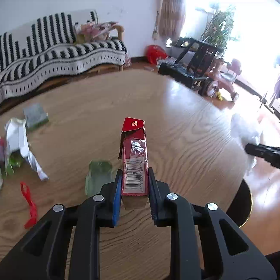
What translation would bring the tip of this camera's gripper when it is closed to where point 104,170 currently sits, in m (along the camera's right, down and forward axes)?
(-0.044, 0.009, 0.051)

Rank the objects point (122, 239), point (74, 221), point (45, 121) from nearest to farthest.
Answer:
point (74, 221)
point (122, 239)
point (45, 121)

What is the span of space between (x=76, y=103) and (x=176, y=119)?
10.20 inches

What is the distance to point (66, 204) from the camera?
0.153m

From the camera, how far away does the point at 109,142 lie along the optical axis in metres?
0.237

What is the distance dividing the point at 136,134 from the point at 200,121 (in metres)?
0.236

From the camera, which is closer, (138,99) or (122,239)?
(122,239)

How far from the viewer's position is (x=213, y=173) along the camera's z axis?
212 mm

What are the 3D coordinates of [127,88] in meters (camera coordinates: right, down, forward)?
(-0.037, -0.158, 0.382)

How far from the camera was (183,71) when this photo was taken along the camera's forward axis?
1123mm

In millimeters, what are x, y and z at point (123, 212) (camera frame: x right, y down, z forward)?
(-21, 98, 159)

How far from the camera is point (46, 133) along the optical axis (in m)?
0.233

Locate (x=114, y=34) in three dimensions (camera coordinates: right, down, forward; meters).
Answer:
(-0.237, -1.058, 0.995)

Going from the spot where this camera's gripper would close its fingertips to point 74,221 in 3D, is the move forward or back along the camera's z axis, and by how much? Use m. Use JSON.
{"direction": "back", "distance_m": 0.070}

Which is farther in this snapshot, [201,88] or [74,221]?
[201,88]

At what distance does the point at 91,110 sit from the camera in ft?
0.969

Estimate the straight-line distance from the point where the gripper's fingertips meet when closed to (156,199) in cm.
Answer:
5.6

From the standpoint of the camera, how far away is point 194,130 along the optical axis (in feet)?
0.932

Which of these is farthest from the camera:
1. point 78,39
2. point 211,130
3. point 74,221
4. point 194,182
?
point 78,39

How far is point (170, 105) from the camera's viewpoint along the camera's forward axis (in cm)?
33.9

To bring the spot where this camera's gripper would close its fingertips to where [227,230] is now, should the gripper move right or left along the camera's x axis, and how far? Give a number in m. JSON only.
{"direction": "right", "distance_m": 0.054}

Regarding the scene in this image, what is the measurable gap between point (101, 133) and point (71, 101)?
159 millimetres

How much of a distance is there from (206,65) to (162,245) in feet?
4.711

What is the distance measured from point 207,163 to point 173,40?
8.248 ft

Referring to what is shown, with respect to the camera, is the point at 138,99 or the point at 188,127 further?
the point at 138,99

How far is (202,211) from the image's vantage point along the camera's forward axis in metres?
0.066

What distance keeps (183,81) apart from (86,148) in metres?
1.107
